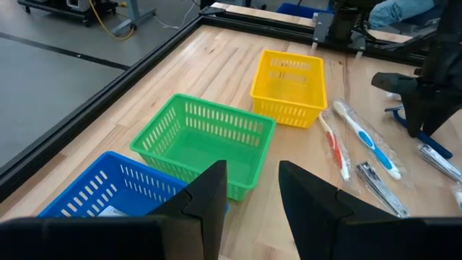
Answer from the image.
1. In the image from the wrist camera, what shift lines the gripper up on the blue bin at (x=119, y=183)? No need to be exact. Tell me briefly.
Jog 15 cm left and 10 cm down.
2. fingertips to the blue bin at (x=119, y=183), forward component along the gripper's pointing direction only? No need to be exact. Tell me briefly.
The blue bin at (x=119, y=183) is 14 cm ahead.
